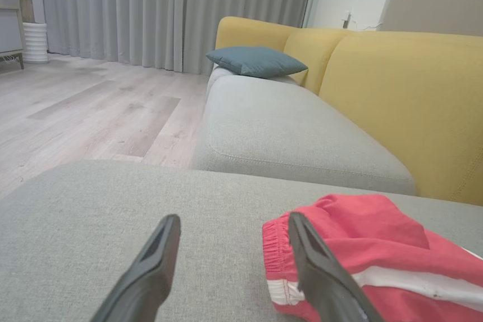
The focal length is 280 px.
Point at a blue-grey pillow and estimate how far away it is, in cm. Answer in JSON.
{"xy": [251, 61], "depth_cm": 158.1}
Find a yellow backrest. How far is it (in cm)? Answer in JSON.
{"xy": [473, 103], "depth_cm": 59.7}
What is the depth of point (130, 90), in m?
2.302
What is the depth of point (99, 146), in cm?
130.1
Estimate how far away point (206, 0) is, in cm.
315.8
